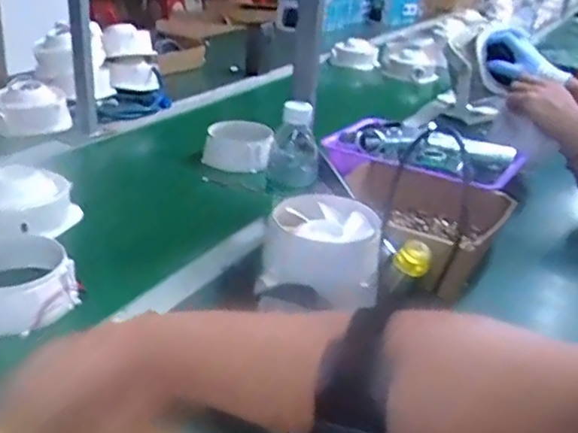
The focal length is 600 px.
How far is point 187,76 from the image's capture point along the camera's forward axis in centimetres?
160.2

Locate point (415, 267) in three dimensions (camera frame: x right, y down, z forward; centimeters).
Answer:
(12.9, 5.2, 62.5)

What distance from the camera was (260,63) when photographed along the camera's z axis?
1555mm

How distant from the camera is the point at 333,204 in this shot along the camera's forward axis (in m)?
0.68

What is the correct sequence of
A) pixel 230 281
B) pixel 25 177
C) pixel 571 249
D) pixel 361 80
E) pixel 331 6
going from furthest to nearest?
1. pixel 331 6
2. pixel 361 80
3. pixel 571 249
4. pixel 25 177
5. pixel 230 281

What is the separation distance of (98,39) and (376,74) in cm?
79.0

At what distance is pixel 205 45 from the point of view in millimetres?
1565

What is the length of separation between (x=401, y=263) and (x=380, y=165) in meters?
0.26

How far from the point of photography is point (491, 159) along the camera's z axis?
35.71 inches

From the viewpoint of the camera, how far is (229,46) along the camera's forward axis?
1553 millimetres

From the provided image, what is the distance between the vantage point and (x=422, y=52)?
70.59 inches

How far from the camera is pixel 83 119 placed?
1058 mm

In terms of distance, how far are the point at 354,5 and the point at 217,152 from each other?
1.64m

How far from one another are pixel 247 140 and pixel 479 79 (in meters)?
0.55

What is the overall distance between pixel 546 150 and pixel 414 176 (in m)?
0.25

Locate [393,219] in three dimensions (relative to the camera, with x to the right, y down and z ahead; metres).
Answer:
(0.138, 0.003, 0.804)

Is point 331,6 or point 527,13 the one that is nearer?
point 527,13

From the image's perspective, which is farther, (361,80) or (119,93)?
(361,80)

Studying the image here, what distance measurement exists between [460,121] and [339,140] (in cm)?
53.2

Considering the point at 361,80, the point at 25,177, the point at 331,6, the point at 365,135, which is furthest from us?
the point at 331,6

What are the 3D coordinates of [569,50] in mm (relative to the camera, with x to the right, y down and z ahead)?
(825, -490, 1818)

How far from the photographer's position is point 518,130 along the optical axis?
98.3 cm

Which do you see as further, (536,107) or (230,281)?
(536,107)
